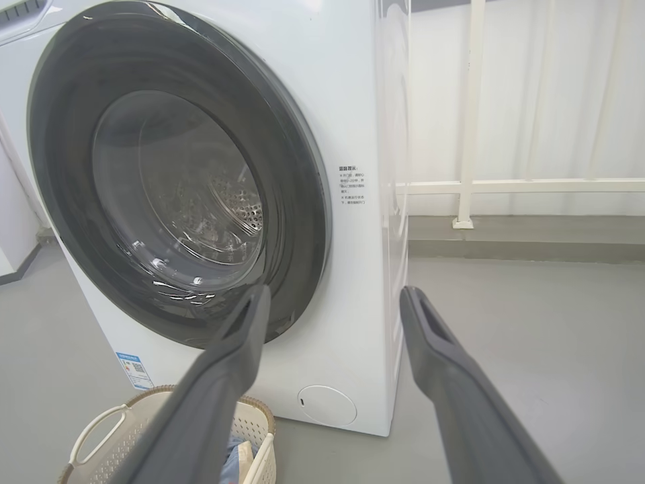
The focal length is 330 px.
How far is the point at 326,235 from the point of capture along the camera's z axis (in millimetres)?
373

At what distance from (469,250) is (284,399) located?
804mm

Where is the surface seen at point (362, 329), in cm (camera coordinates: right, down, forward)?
(5.5, 12.2, 45.5)

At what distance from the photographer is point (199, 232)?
0.522 metres

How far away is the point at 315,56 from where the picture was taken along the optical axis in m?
0.327

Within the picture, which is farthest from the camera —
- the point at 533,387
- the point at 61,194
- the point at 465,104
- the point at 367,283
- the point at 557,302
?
the point at 465,104

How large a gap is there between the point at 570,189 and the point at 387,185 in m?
0.919

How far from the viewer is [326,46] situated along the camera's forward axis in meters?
0.320

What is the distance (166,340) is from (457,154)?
3.230ft

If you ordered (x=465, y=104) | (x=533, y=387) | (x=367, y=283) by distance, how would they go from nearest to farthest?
(x=367, y=283) < (x=533, y=387) < (x=465, y=104)

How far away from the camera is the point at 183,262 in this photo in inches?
21.54

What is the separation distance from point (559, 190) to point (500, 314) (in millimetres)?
473

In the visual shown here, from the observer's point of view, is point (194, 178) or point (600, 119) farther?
point (600, 119)

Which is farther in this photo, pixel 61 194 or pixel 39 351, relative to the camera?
pixel 39 351

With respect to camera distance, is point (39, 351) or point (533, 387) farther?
point (39, 351)

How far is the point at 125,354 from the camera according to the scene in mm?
663

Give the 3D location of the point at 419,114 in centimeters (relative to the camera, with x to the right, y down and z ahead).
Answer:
(31.1, -40.9, 105.3)

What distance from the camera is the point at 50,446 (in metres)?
0.620

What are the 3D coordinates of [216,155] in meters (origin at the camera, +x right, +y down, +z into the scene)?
(-0.142, -0.116, 0.441)

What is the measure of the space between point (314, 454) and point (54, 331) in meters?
0.941

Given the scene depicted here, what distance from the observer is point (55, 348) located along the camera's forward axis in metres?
0.919

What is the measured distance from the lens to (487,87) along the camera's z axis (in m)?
0.995

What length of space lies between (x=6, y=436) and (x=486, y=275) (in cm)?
125.6
